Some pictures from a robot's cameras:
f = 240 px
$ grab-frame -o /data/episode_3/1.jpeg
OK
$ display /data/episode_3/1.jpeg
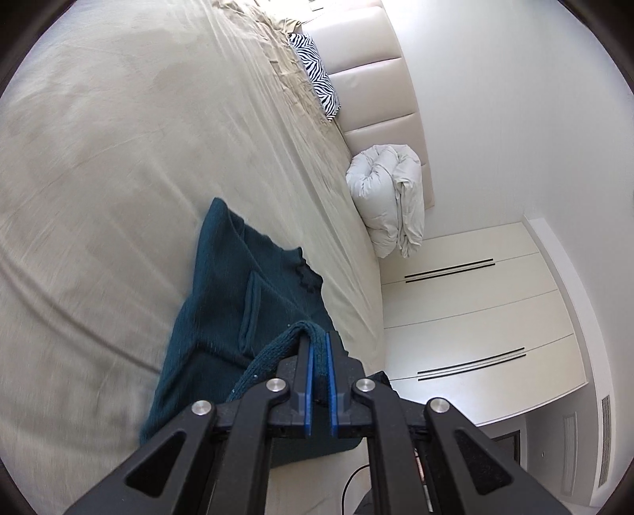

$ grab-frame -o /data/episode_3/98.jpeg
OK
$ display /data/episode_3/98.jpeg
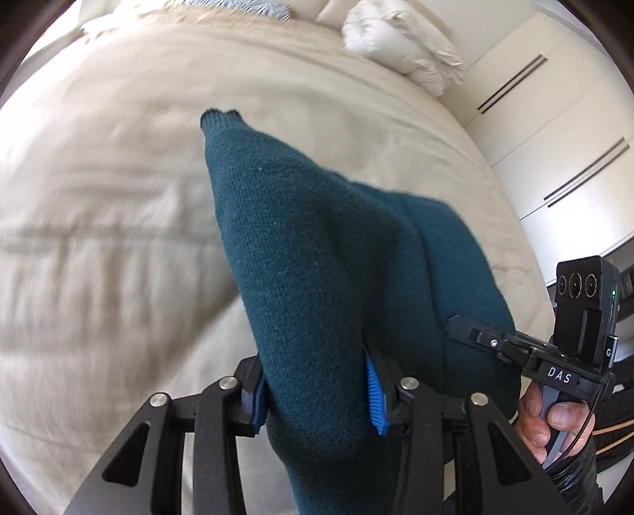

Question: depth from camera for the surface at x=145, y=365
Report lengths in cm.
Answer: about 10.3 centimetres

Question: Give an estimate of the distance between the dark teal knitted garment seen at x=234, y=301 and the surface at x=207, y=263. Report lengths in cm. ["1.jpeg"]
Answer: about 5.7 centimetres

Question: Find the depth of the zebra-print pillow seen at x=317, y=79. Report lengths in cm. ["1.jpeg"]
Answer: about 104.7 centimetres

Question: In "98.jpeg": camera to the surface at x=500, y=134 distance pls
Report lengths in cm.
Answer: about 121.7 centimetres

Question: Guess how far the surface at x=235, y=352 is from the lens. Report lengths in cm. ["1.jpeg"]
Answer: about 23.5 centimetres

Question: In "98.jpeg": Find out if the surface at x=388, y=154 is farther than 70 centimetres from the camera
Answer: no

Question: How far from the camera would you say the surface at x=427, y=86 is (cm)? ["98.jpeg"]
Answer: about 92.6 centimetres

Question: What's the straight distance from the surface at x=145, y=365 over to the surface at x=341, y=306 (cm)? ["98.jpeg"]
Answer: about 11.1 centimetres

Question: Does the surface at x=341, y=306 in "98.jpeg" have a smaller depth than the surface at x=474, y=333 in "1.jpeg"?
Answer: yes

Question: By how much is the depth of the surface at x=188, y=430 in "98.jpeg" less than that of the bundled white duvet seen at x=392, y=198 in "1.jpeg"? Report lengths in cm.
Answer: 120.7 centimetres

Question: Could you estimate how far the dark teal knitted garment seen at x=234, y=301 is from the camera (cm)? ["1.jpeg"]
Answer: about 25.3 centimetres

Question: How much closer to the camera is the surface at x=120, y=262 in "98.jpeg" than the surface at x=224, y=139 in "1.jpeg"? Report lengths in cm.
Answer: 17.8 centimetres

